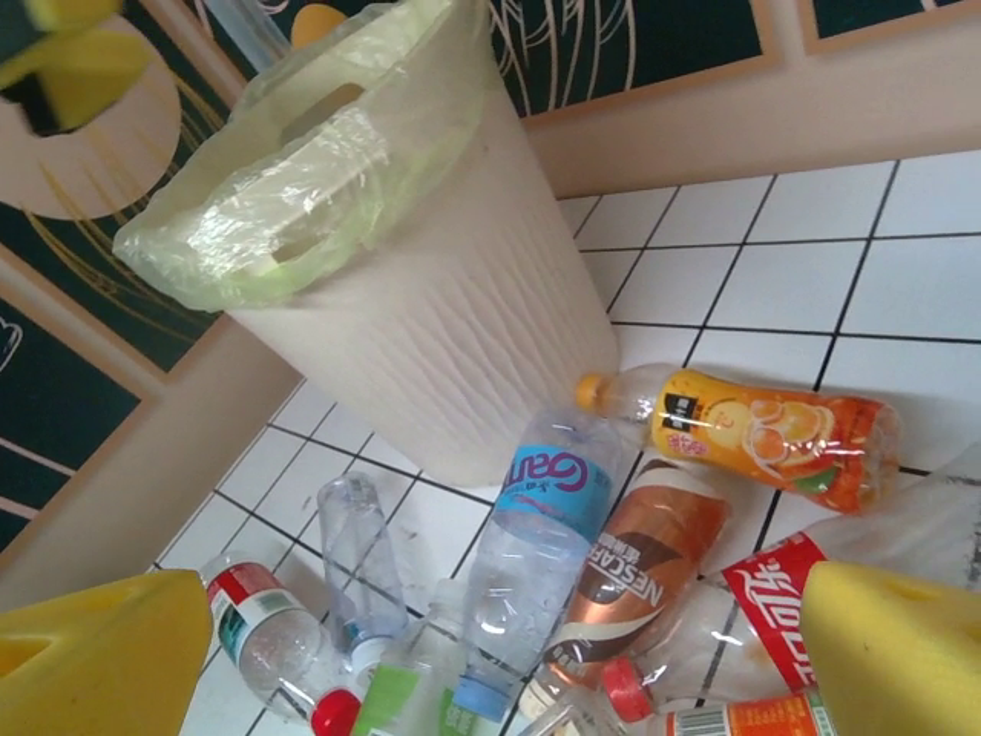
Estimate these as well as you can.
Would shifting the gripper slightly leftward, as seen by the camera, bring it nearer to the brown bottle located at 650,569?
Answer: no
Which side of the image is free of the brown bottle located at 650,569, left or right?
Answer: left
